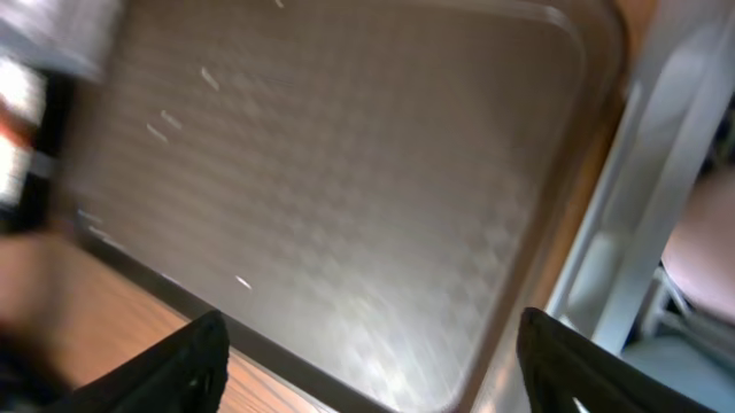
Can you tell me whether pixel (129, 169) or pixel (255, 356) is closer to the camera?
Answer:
pixel (255, 356)
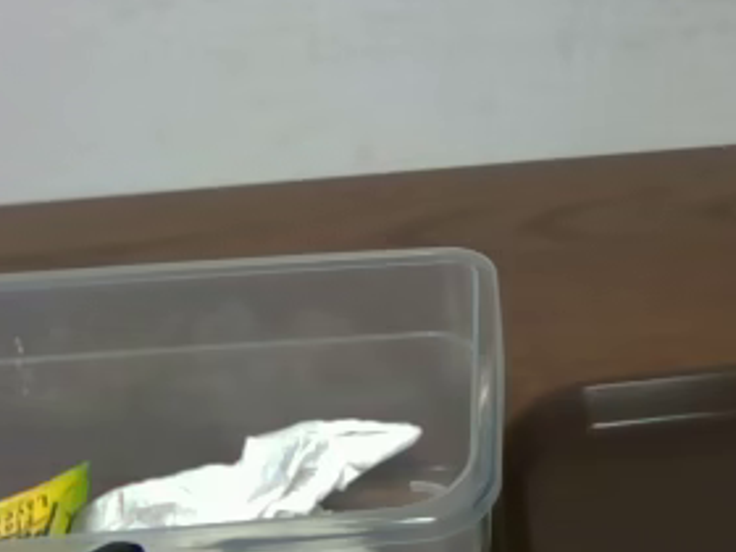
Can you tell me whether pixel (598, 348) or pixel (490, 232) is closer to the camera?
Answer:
pixel (598, 348)
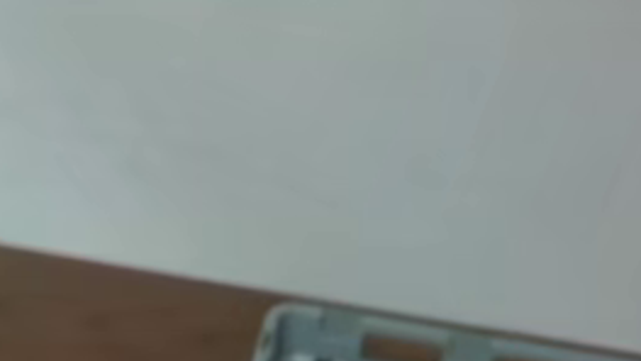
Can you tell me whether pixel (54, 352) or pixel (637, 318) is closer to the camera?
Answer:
pixel (54, 352)
